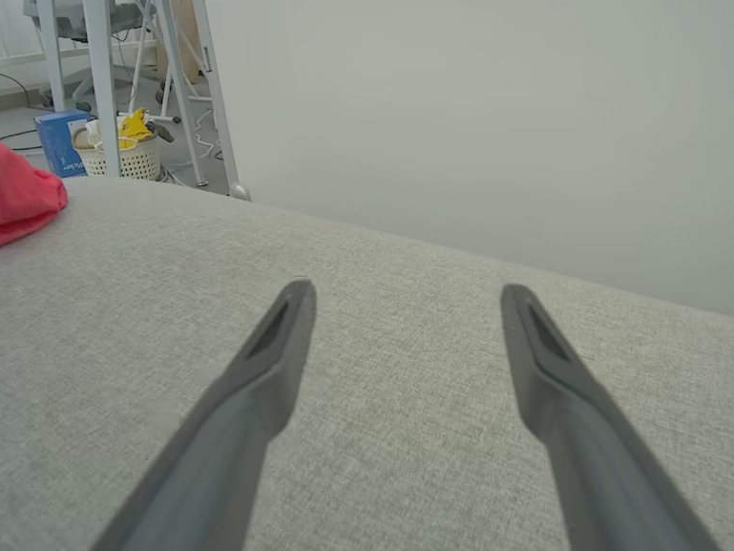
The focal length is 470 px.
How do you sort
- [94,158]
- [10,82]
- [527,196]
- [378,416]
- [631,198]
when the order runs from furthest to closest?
[10,82]
[94,158]
[527,196]
[631,198]
[378,416]

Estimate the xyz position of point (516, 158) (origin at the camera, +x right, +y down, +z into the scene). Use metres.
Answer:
(0.164, -0.128, 0.497)

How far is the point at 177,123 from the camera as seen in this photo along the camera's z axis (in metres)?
2.139

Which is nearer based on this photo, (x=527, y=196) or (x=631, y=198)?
(x=631, y=198)

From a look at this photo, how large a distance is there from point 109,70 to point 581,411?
50.76 inches

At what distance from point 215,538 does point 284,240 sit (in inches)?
11.62

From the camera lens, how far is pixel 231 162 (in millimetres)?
788

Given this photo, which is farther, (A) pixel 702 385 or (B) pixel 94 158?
(B) pixel 94 158

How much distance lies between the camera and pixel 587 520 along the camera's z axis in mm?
62

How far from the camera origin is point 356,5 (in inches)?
20.50

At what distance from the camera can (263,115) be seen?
2.264ft

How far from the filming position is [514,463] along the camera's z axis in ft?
0.574

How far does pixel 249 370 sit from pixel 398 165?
53.4cm

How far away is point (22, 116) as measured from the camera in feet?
8.096

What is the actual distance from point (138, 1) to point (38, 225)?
242.3 centimetres

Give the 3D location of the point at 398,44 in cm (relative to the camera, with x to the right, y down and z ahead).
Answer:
(3.5, -26.1, 51.3)

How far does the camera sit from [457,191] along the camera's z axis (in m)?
0.560

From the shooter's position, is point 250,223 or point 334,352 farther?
point 250,223

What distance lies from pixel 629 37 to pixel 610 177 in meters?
0.129

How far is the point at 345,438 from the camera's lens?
0.617 feet

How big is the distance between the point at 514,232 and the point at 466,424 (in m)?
0.391

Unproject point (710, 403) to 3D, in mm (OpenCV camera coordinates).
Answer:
(150, 56, 198)

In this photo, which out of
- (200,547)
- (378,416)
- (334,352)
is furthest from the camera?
(334,352)
